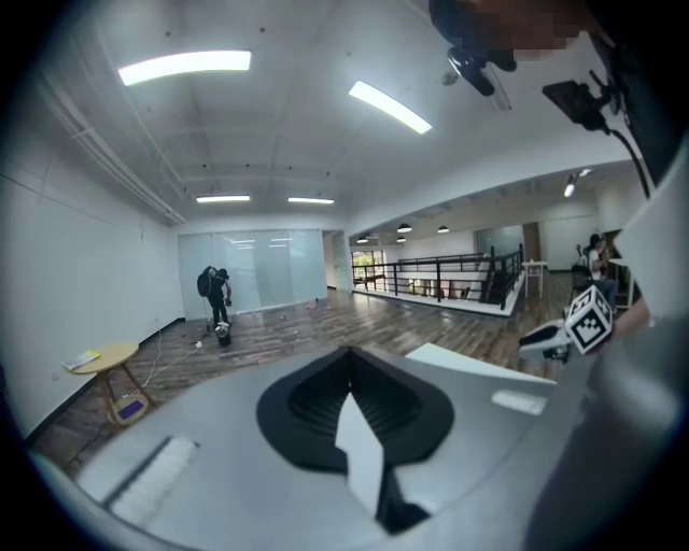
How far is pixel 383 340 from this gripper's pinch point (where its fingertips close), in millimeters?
2176

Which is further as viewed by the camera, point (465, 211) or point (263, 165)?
point (465, 211)

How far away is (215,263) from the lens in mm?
3700

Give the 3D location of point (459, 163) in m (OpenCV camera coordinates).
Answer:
(2.013, -1.909, 2.151)

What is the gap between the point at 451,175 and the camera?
2.333 meters

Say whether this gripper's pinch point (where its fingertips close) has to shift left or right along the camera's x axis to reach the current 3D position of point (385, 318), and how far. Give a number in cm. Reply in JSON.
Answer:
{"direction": "right", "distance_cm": 77.7}

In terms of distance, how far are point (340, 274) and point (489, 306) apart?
450.1cm

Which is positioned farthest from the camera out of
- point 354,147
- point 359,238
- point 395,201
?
point 359,238

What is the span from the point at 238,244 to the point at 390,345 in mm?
4371

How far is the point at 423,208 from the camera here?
2.991m

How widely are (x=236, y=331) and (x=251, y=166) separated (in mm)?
3604

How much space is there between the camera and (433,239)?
5.061 meters

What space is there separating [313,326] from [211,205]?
4250 millimetres

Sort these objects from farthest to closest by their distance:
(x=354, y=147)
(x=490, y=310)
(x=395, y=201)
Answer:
(x=395, y=201) > (x=354, y=147) > (x=490, y=310)

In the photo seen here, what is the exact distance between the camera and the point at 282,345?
2122 mm

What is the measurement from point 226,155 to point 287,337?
375.3 centimetres

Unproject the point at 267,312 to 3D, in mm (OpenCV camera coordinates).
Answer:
(-1945, 1030, 3920)

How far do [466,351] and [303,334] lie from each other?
227.9 centimetres

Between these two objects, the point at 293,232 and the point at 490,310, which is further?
the point at 293,232

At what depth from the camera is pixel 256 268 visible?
4.218 m

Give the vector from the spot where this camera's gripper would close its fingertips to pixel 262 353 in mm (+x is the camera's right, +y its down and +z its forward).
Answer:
(-1080, 1021, 1795)

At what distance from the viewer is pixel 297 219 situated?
4722 mm

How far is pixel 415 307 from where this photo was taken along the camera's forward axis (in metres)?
3.226

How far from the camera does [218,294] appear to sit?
106.45 inches

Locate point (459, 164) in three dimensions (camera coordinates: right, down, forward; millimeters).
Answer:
(2009, -1886, 2153)

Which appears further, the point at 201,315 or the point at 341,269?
the point at 341,269

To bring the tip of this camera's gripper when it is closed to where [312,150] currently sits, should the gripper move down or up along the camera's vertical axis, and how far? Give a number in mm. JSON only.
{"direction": "up", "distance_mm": 2674}
